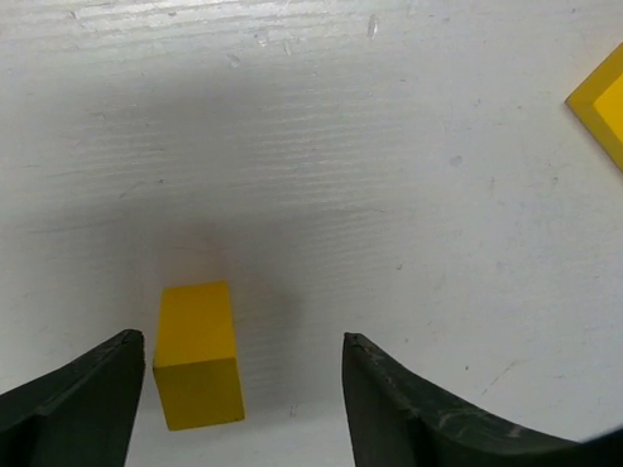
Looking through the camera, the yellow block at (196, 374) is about 15 centimetres away.
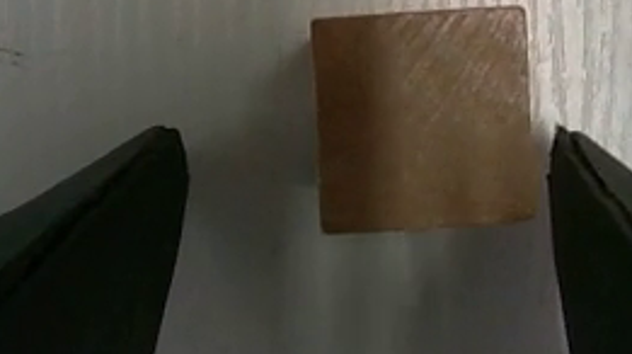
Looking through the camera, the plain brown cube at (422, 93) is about 10 centimetres away.
